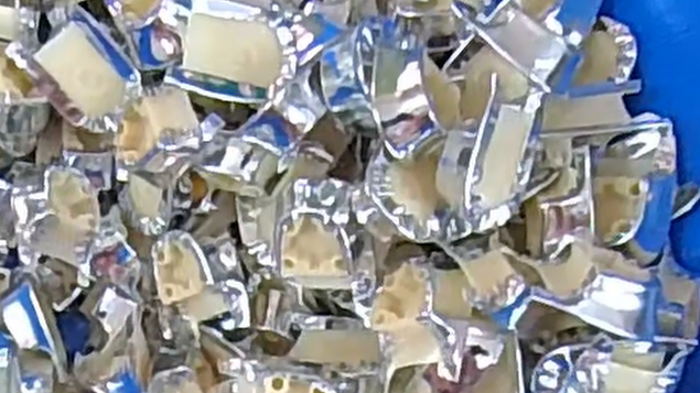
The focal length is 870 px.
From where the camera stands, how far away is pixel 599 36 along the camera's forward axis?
38.8cm

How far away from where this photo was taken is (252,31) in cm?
34.9

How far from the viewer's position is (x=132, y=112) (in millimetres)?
356

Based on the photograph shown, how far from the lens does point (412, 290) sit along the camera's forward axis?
35.2cm

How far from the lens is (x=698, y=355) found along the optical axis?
37.4cm

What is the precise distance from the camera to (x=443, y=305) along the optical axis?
34.0cm

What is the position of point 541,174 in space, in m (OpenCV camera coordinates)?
(0.076, -0.008, 0.366)

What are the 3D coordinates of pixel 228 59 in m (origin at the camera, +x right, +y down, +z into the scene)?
(-0.049, -0.054, 0.343)

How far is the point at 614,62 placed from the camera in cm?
38.4

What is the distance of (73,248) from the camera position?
36.3cm

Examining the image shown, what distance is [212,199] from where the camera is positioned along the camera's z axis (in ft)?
1.299

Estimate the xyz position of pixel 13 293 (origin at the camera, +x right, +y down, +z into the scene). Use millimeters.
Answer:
(-153, 44, 377)

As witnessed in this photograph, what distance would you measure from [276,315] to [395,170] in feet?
0.342
